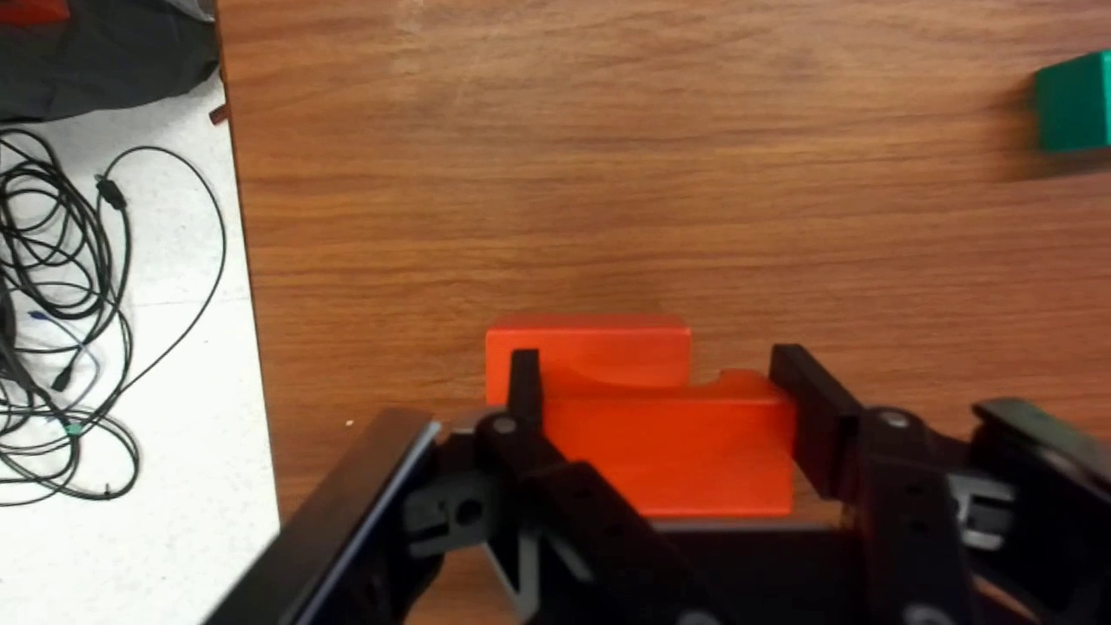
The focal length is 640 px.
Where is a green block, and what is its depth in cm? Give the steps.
Location: (1074, 103)
Opposite edges: (1071, 59), (1071, 151)
Span in the image = 151 - 59 = 92 px
Actual span ~ 3.0 cm
Depth = focal length * actual span / span in the image = 640 * 3.0 / 92 = 20.9 cm
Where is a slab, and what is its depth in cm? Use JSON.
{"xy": [600, 351], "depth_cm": 16.8}
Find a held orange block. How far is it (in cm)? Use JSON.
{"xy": [667, 451], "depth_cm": 14.9}
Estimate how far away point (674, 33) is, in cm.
23.6
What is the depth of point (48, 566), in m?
1.18
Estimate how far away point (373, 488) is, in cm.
10.1
